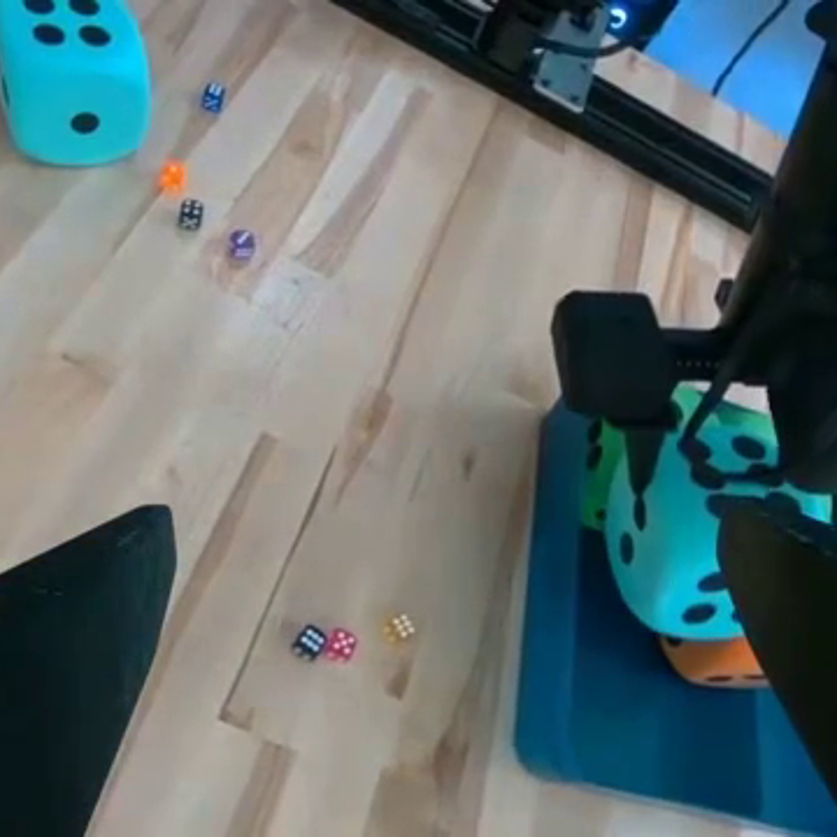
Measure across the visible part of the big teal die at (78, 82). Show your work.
Actual size ≈ 8.2 cm
Edges: (1, 82), (149, 82)
Apparent size = 149 - 1 = 148 px
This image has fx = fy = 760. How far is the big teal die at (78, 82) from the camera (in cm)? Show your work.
Distance = focal length × actual size / apparent size = 760 × 8.2 / 148 = 42.1 cm
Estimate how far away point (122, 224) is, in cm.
48.3
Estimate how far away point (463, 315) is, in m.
0.547
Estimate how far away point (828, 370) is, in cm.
26.2
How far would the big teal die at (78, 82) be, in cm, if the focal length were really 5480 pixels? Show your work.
Distance = focal length × actual size / apparent size = 5480 × 8.2 / 148 = 303.6 cm
